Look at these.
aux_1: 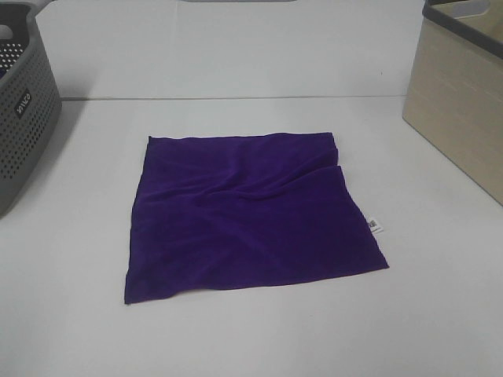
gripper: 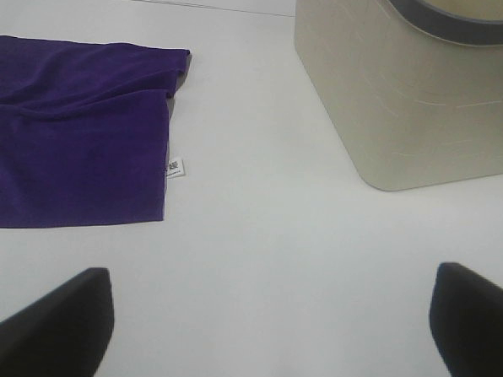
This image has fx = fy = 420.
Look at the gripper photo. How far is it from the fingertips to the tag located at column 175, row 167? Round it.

About 35 cm.

